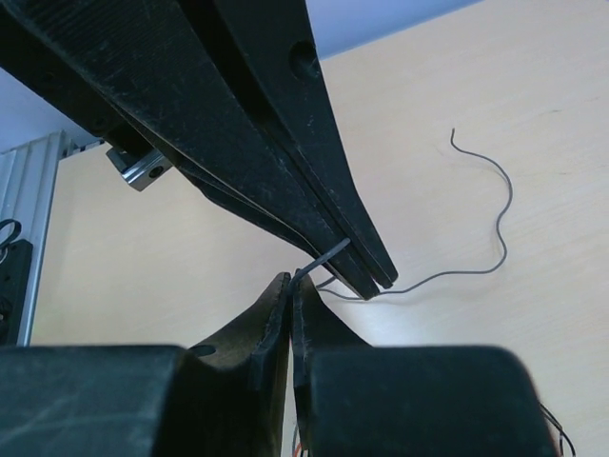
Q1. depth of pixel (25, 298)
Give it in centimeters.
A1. Measured from the camera, pixel (25, 298) is 36.8 centimeters away.

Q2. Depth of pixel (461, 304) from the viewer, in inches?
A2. From the lens, pixel (461, 304) is about 11.0 inches away.

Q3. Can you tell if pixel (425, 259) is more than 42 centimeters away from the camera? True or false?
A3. false

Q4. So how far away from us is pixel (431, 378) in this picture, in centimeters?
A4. Pixel (431, 378) is at a depth of 3.2 centimeters.

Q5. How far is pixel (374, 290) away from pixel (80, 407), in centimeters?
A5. Measured in 3D, the distance from pixel (374, 290) to pixel (80, 407) is 10.9 centimeters.

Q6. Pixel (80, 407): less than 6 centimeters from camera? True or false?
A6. true

